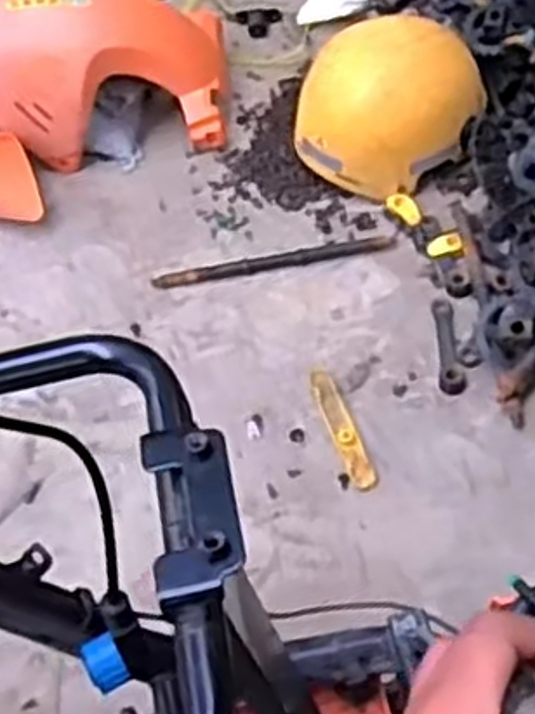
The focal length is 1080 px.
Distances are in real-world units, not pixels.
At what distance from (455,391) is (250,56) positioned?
64.4 centimetres

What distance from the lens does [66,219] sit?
4.539 ft

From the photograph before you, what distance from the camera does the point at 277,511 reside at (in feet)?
3.677

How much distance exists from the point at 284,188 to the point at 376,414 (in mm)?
367

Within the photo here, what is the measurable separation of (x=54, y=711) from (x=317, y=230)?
0.638 m

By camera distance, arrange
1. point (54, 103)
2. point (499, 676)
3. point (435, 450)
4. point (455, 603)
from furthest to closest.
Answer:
1. point (54, 103)
2. point (435, 450)
3. point (455, 603)
4. point (499, 676)

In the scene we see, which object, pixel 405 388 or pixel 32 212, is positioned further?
pixel 32 212

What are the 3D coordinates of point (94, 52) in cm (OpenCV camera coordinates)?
(-21.7, -38.2, 133.7)

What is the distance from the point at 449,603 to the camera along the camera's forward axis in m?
1.033

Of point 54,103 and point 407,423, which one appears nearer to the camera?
point 407,423

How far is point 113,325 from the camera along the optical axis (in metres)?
1.291

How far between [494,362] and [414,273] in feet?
0.534

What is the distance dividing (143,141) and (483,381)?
23.31 inches

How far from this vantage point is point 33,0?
4.354ft

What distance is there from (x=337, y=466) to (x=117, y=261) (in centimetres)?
40.8

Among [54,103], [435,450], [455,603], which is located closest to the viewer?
[455,603]

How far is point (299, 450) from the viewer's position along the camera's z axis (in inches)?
45.26

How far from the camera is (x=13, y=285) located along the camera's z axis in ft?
4.372

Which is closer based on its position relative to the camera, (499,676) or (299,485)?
(499,676)

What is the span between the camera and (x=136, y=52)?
4.446 feet

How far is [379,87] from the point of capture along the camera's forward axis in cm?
130.0

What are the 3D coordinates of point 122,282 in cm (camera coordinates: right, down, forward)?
(-17.9, -9.2, 132.6)

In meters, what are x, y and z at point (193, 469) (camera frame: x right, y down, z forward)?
(-0.028, 0.042, 0.407)
